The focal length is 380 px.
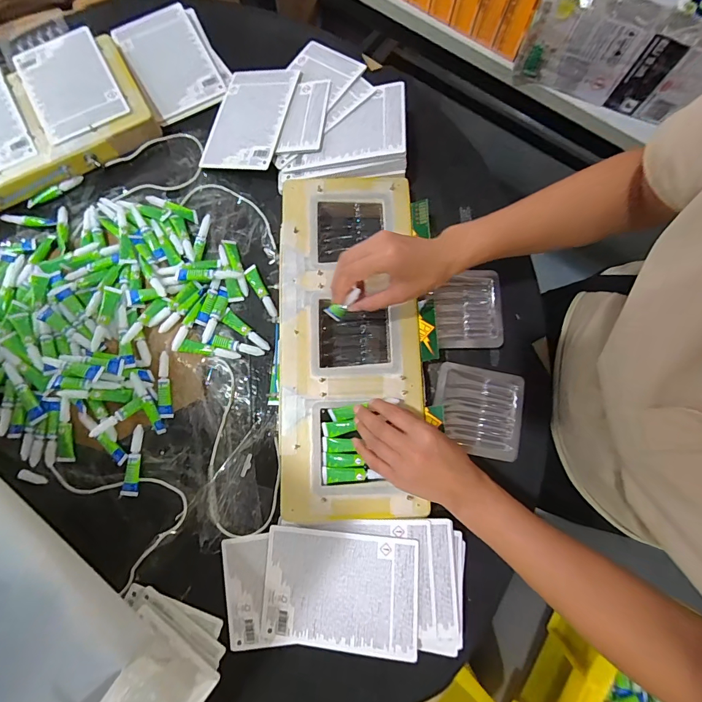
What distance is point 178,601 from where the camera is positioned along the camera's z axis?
440 mm

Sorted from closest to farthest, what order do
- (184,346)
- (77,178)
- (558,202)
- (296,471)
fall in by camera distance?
(558,202), (296,471), (184,346), (77,178)

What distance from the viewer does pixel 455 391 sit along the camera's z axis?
47.5 cm

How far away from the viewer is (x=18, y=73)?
1.782 ft

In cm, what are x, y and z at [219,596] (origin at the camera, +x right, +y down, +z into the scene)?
(-15.3, 28.4, 44.4)

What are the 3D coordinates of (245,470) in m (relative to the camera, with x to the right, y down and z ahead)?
(-0.129, 0.147, 0.469)

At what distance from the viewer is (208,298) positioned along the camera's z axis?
50.0 cm

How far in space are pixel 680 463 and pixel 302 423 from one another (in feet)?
1.10

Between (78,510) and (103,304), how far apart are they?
25.2 cm

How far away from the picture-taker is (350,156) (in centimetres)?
50.6

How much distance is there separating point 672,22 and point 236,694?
3.031 ft

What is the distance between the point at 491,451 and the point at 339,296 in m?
0.26

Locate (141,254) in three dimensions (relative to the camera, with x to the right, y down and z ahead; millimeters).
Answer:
(-279, -129, 509)

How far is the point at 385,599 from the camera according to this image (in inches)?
15.90

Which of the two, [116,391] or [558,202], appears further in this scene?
[116,391]

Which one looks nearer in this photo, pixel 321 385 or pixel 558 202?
pixel 558 202

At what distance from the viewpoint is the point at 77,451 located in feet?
1.54

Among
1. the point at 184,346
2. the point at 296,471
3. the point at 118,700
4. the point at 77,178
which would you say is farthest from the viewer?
the point at 77,178

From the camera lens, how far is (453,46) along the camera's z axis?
608 mm

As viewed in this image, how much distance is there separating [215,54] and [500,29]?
0.43m

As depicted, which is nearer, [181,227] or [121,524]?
[121,524]

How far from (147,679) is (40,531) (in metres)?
0.15

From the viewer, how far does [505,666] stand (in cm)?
65.1
